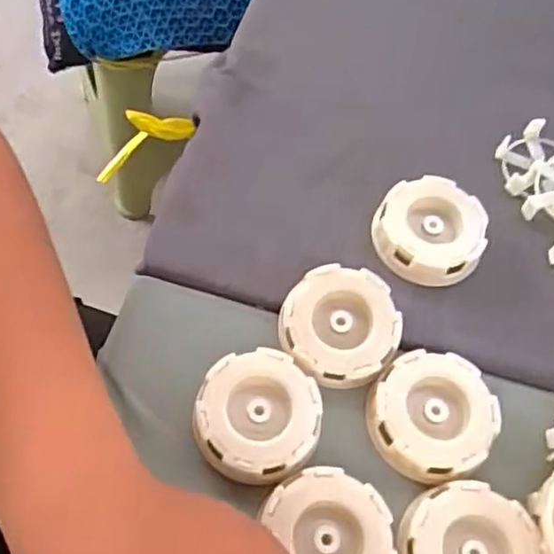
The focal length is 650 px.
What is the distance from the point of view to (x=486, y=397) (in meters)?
0.330

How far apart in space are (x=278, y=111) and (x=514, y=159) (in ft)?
0.501

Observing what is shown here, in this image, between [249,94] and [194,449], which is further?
[249,94]

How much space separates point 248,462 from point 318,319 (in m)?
0.083

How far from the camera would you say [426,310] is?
36.6 cm

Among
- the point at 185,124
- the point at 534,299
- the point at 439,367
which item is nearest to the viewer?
the point at 439,367

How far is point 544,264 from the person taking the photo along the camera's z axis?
14.95 inches

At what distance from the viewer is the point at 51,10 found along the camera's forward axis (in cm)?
78.0

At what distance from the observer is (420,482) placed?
0.326 metres

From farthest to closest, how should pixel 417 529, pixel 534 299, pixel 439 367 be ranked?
pixel 534 299
pixel 439 367
pixel 417 529

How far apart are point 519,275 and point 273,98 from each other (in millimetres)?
192

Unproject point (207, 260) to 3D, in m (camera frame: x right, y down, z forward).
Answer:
(-0.039, -0.009, 0.363)

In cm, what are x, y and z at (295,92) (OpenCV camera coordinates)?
(1.3, -12.6, 44.0)

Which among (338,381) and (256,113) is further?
(256,113)

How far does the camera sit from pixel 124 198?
3.754 ft

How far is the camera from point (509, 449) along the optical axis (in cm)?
35.5

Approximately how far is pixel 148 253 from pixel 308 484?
6.10 inches

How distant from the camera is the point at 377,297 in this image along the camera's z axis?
34.3cm

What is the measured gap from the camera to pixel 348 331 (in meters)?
0.343

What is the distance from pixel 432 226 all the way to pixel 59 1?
0.613 m

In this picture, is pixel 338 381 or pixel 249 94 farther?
pixel 249 94

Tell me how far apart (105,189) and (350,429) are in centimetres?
91.9

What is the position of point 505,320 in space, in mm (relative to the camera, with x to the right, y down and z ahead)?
(125, 24, 362)
